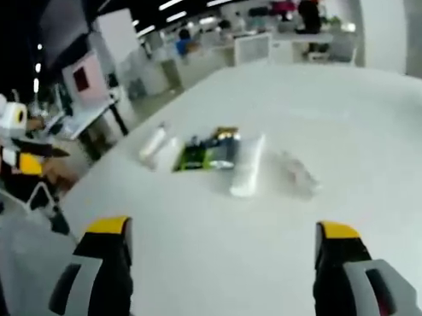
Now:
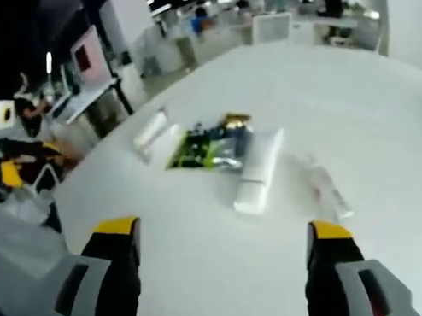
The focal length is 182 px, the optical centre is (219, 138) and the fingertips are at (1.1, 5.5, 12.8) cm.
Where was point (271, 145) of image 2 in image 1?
[256, 148]
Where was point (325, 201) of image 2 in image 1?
[300, 182]
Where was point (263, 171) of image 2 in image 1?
[251, 168]
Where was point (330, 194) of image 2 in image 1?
[303, 176]
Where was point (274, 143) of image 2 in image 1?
[258, 146]
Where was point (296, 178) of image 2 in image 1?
[278, 170]
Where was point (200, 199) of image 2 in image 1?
[200, 195]
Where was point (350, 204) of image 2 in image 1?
[319, 181]
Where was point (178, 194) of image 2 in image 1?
[184, 190]
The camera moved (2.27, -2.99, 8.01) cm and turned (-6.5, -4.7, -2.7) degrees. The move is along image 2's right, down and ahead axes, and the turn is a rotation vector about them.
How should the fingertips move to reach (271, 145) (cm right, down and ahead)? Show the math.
Same point in image 1: (256, 148)
Lens distortion: small
Without the rotation = (256, 148) rotated by (6.5, 4.7, 2.7) degrees = (272, 129)
Parallax in y = 129 - 145 = -16 px
Pixels from centre = 129 - 138 = -9 px
Depth = (focal length * move down - pixels from centre * move ahead) / parallax = (182 * (-2.99) - (-9) * 8.01) / (-16) = (-544.18 - (-72.09)) / (-16) = -472.09 / (-16) = 29.5 cm
Right of the camera ≈ 8.7 cm
Down from the camera ≈ 1.2 cm
From the fingertips = (right, down, depth) - fingertips = (8.7, 1.2, 29.5) - (1.1, 5.5, 12.8) = (7.6, -4.3, 16.7) cm
Between the fingers? no
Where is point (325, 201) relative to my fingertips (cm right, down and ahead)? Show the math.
Same point in image 1: (300, 182)
Lens distortion: too large to triangulate
Depth by eye ≈ 18.8 cm
Right of the camera ≈ 13.2 cm
Down from the camera ≈ 7.8 cm
From the fingertips = (right, down, depth) - fingertips = (13.2, 7.8, 18.8) - (1.1, 5.5, 12.8) = (12.1, 2.3, 6.0) cm
Between the fingers? no
